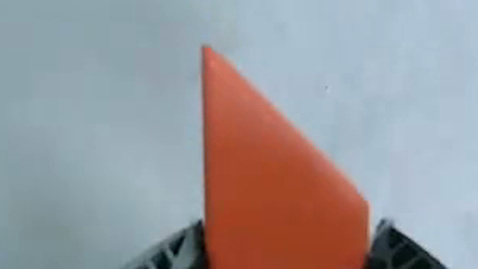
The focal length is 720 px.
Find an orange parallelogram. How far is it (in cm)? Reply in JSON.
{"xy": [278, 204], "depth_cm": 11.9}
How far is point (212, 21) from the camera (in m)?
0.194
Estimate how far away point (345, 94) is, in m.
0.190
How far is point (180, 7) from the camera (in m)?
0.195
